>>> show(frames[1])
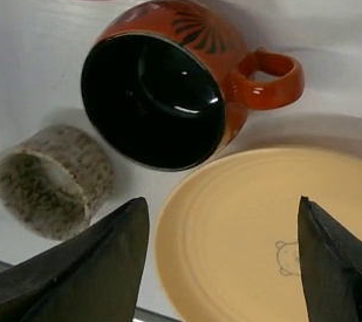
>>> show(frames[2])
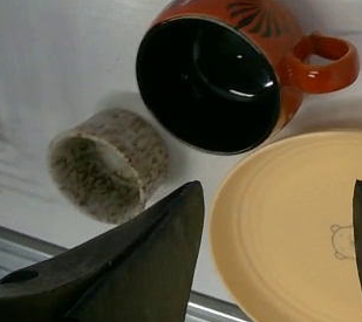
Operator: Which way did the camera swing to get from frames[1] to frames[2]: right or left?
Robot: left
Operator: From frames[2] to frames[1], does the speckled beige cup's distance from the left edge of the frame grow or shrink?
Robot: shrink
